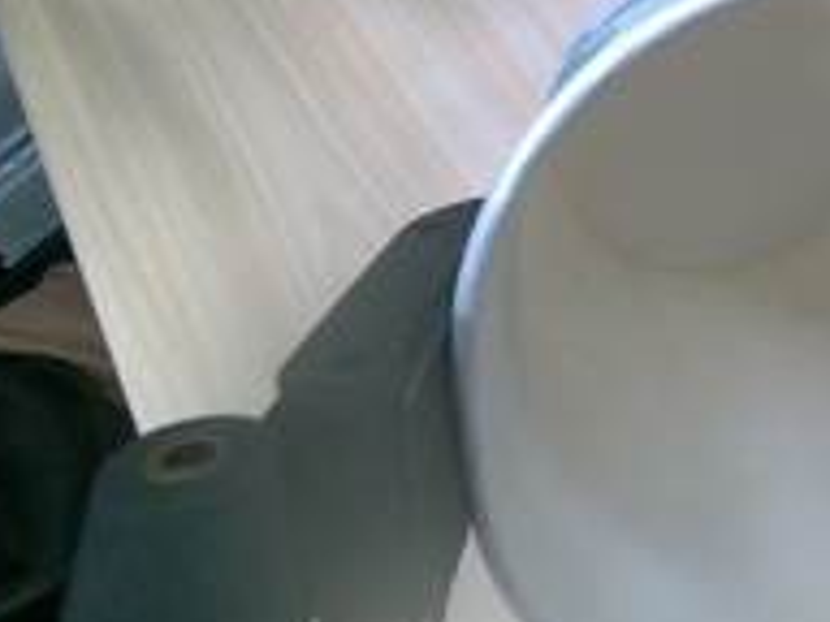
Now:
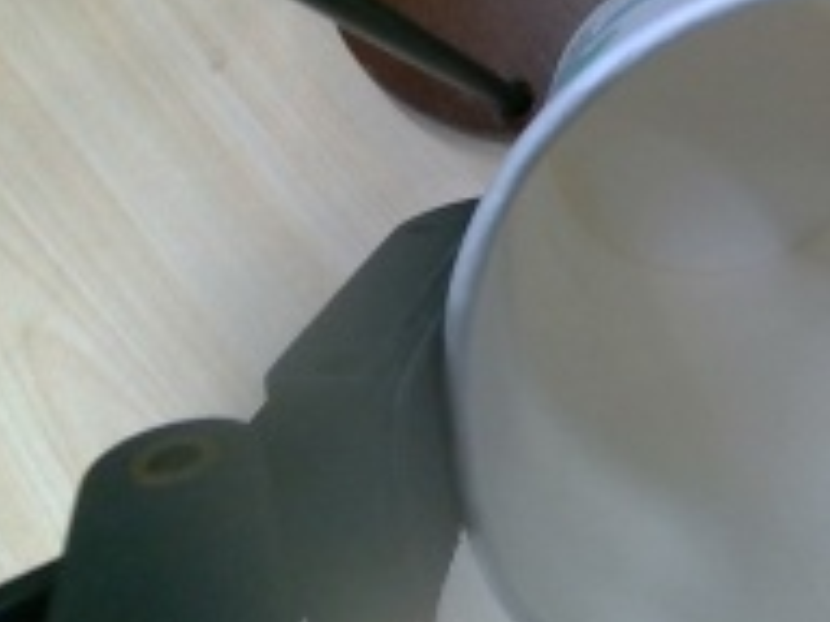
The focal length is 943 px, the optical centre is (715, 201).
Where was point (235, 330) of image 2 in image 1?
hidden
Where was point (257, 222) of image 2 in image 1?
hidden
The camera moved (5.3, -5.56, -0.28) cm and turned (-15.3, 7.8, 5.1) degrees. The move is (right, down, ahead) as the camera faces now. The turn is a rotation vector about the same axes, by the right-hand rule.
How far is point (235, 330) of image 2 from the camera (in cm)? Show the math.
Match in image 1: hidden, so can't triangulate
Depth by eye: about 22.4 cm
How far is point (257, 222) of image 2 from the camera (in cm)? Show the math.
Match in image 1: hidden, so can't triangulate
Depth by eye: about 22.7 cm
